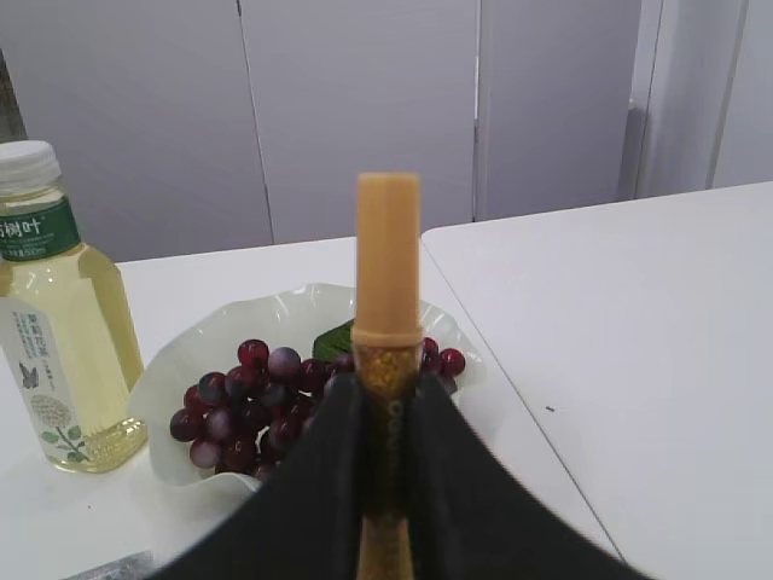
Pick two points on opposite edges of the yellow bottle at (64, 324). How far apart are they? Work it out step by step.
True span ~ 20.7 cm
Endpoints: (20, 142), (100, 472)
Span in pixels = sqrt((100 - 20)**2 + (472 - 142)**2) = 340 px
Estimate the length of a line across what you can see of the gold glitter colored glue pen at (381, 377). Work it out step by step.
True span ~ 1.1 cm
Endpoints: (359, 377), (417, 377)
Span in pixels = 417 - 359 = 58 px
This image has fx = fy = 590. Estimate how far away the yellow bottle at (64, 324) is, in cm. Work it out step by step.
Distance from the camera = focal length * true span / span in pixels = 590 * 20.7 / 340 = 35.9 cm
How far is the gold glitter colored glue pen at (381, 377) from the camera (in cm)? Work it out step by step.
Distance from the camera = focal length * true span / span in pixels = 590 * 1.1 / 58 = 11.2 cm
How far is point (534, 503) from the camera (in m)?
0.075
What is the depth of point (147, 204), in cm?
115.9
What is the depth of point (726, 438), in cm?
38.6
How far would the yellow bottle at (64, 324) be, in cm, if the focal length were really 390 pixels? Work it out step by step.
Distance from the camera = focal length * true span / span in pixels = 390 * 20.7 / 340 = 23.7 cm
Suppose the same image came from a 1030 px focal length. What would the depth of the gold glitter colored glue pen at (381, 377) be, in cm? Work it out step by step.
Distance from the camera = focal length * true span / span in pixels = 1030 * 1.1 / 58 = 19.5 cm
